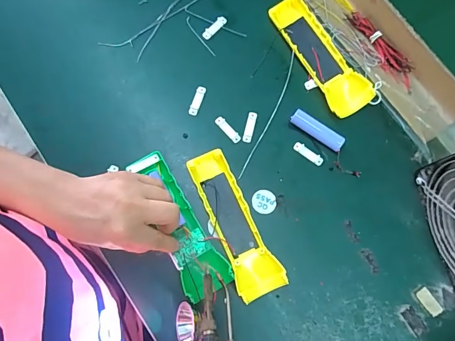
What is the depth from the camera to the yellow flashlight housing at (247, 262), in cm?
39.5
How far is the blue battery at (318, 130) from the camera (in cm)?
42.3
